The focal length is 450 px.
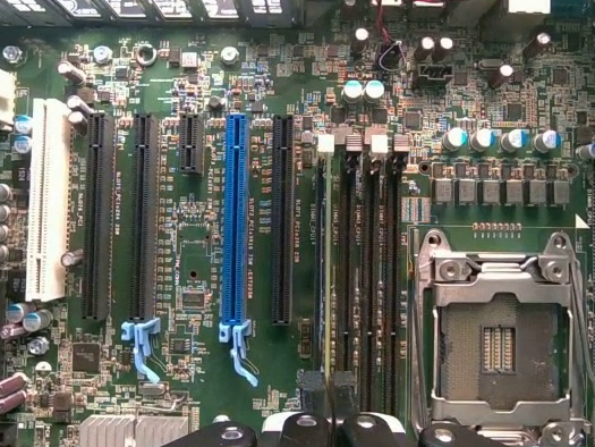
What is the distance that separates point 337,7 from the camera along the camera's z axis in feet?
0.665

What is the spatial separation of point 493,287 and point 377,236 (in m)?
0.054

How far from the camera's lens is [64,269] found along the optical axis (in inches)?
7.91

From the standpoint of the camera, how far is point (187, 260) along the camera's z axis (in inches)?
8.00

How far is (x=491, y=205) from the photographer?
200 mm

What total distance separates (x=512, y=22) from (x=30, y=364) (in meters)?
0.259

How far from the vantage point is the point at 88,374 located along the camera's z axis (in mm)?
203

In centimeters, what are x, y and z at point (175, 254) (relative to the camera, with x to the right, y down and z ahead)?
(-5.5, 1.4, 20.3)

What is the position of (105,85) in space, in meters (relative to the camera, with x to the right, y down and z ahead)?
(-0.089, -0.064, 0.206)

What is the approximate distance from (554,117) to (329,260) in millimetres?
123

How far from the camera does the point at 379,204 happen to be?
0.200 meters

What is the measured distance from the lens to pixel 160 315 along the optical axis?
20.3 cm

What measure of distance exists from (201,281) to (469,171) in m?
0.131

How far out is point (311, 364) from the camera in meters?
0.201

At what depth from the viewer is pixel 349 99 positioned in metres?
0.197

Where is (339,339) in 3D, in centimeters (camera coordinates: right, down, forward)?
(1.9, 5.1, 19.9)

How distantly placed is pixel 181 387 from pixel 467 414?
0.414 feet

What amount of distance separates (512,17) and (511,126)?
4.7 cm
